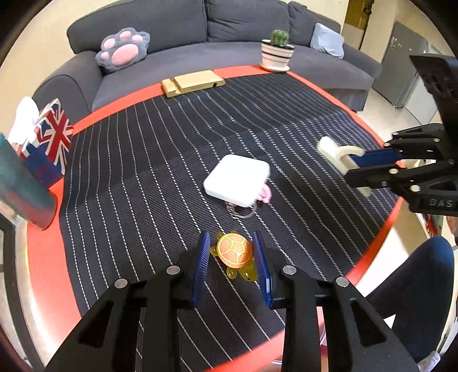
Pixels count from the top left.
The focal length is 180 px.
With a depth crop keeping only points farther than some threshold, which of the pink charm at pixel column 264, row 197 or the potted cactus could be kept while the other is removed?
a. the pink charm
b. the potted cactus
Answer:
b
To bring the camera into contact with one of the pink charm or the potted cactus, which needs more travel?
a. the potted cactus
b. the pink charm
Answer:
a
